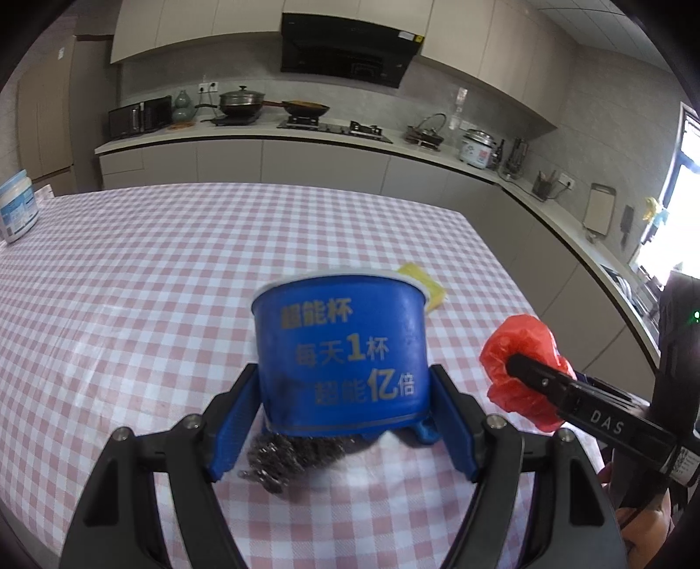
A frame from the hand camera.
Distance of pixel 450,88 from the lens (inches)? 60.1
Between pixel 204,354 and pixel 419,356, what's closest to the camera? pixel 419,356
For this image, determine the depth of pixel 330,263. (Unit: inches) 14.0
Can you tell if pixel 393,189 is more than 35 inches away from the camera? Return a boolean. true
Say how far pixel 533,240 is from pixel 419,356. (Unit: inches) 67.6
